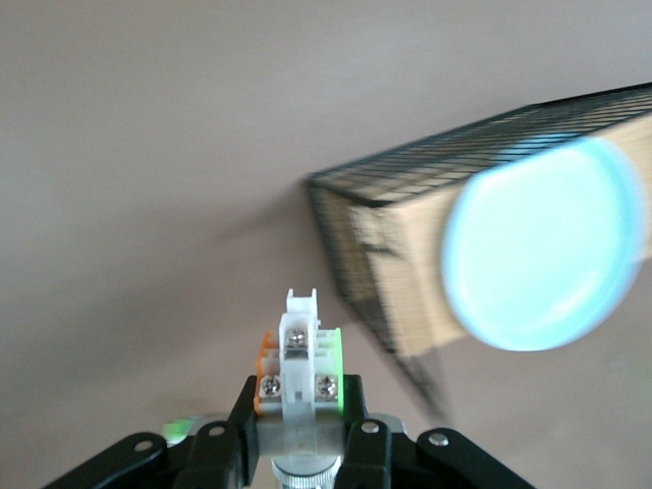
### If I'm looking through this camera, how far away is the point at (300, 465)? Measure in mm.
146

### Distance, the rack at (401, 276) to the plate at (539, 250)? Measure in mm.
121

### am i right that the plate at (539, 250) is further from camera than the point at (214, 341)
nope

